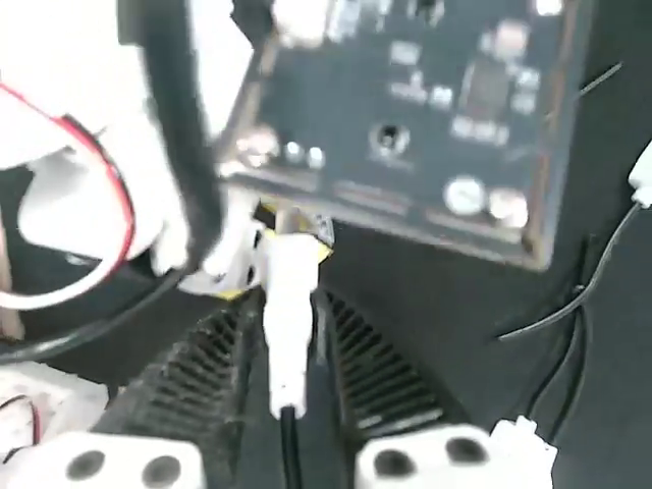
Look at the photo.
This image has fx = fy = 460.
the white plug near <287, 326> z-depth ... 12.1 cm
farther from viewpoint the spot at <428, 412> vs the spot at <621, 356> ... The spot at <621, 356>
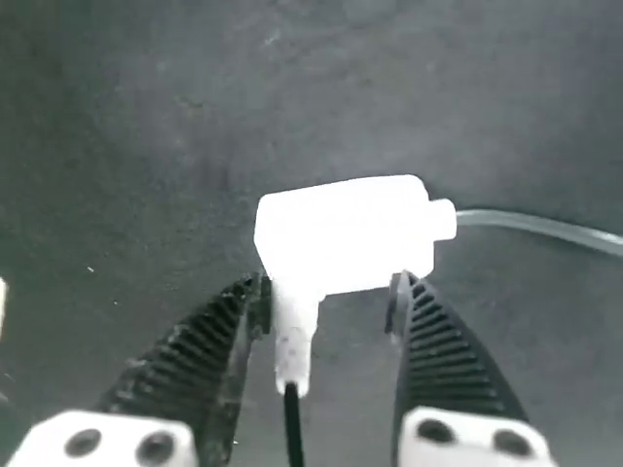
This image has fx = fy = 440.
the spot at <550, 213> z-depth ... 13.4 cm
farther from viewpoint the spot at <100, 264> vs the spot at <50, 352> ... The spot at <50, 352>
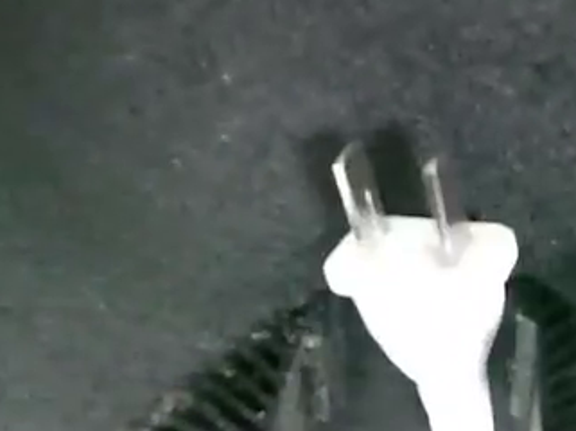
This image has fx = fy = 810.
the spot at <383, 187> z-depth ... 11.4 cm
